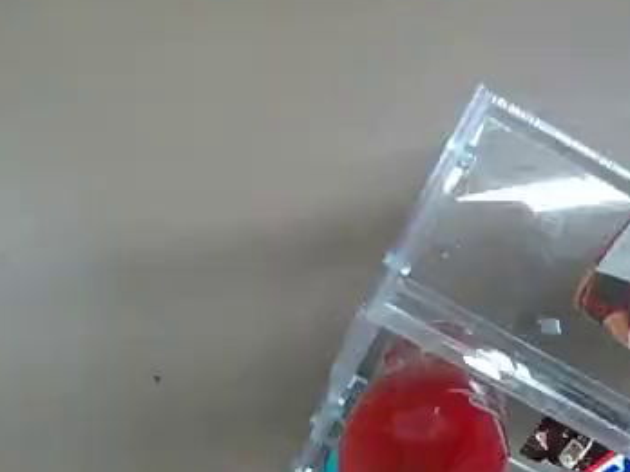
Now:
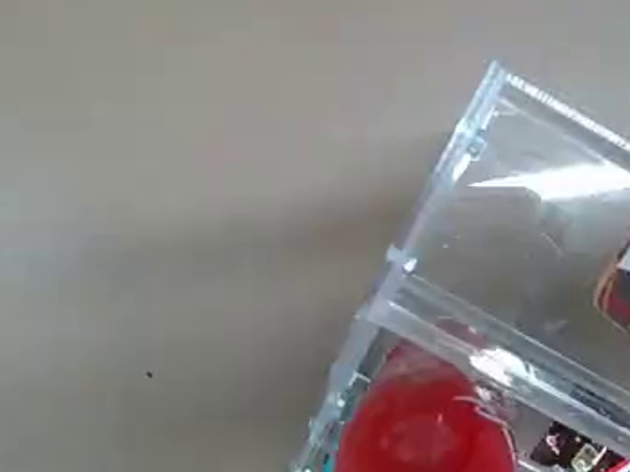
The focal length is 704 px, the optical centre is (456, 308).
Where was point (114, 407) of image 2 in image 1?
[123, 410]
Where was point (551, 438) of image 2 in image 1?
[540, 434]
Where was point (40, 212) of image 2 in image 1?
[53, 223]
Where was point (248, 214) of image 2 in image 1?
[252, 224]
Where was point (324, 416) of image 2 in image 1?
[325, 415]
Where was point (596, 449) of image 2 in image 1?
[582, 444]
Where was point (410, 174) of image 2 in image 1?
[405, 185]
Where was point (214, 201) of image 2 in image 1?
[219, 212]
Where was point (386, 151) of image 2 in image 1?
[383, 163]
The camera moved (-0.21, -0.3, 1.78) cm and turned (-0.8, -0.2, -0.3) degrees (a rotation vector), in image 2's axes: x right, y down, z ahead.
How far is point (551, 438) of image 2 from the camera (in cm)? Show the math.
Same point in image 1: (540, 434)
Lens distortion: small
Corrected for the turn = (540, 434) rotated by (0.8, 0.2, 0.3) degrees = (542, 424)
Parallax in y = 424 − 438 = -14 px
Pixels from centre = 424 − 308 = 116 px
Depth = (focal length × move down − pixels from centre × move ahead) ÷ parallax = (704 × (-0.3) − 116 × 1.78) ÷ (-14) = (-211.2 − 206.48) ÷ (-14) = -417.68 ÷ (-14) = 29.8 cm
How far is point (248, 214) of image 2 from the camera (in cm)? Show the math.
Same point in image 1: (252, 224)
Lens distortion: small
Corrected for the turn = (252, 224) rotated by (0.8, 0.2, 0.3) degrees = (255, 213)
Parallax in x = 255 − 248 = 7 px, too small to triangulate
Depth by eye ≈ 36.7 cm
